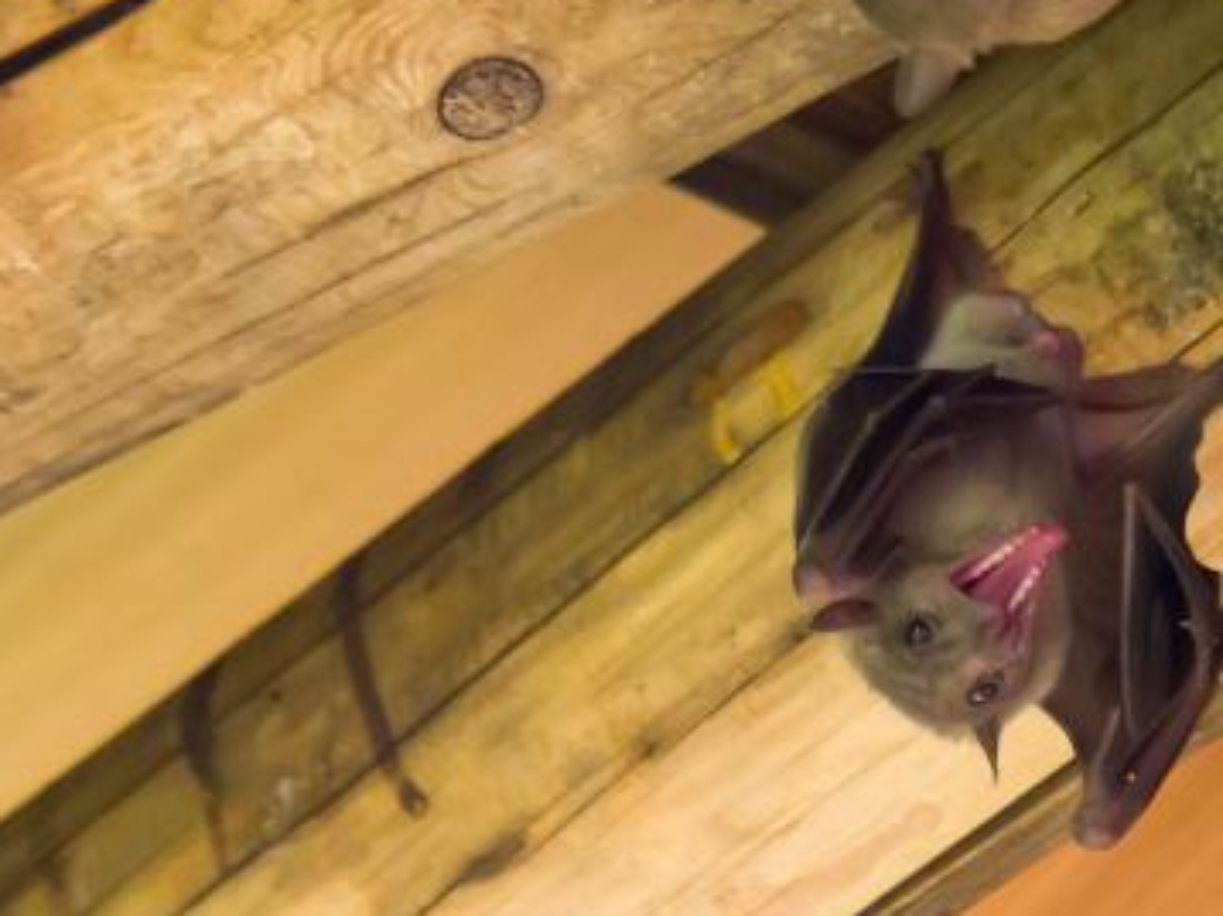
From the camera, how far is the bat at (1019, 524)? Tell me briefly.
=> Approximately 18.5 in.
